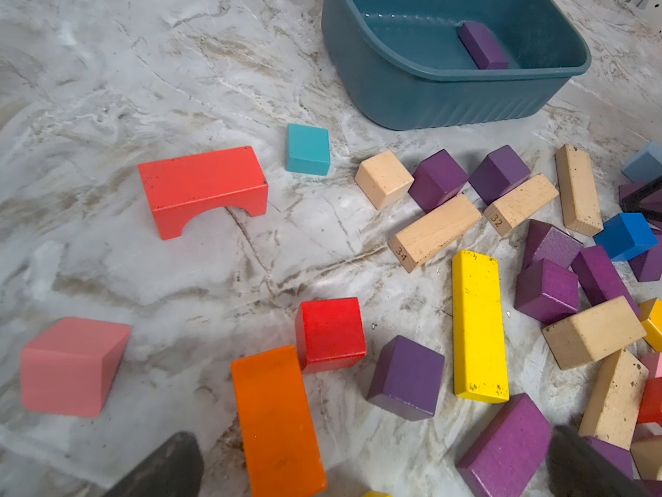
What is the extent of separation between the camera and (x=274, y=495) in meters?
0.141

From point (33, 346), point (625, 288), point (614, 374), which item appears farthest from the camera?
point (625, 288)

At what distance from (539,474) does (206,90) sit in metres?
0.315

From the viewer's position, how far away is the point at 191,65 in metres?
0.264

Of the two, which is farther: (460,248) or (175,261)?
(460,248)

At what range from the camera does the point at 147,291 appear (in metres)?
0.190

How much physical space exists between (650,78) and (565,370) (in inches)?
19.84

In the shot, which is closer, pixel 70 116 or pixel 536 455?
pixel 536 455

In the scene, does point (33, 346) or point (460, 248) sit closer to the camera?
point (33, 346)

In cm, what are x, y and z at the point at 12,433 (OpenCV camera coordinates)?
(-12.7, 7.0, 16.0)

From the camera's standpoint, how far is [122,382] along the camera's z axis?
0.568ft

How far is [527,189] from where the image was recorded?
26.7cm

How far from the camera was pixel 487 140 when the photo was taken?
30.4 centimetres

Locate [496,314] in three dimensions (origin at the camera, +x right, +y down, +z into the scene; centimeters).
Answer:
(10.7, 4.0, 21.0)

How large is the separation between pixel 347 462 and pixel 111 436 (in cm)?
10.5

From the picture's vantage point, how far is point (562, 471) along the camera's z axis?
81mm

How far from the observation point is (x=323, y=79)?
11.37 inches

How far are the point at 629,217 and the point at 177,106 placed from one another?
0.354 meters

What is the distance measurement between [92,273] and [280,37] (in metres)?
0.222

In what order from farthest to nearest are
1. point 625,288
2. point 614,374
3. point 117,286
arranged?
1. point 625,288
2. point 614,374
3. point 117,286

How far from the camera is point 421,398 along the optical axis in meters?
0.172

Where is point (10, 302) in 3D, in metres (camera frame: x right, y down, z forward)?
(-0.142, 0.023, 0.178)

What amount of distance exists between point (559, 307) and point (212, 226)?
22.4 centimetres
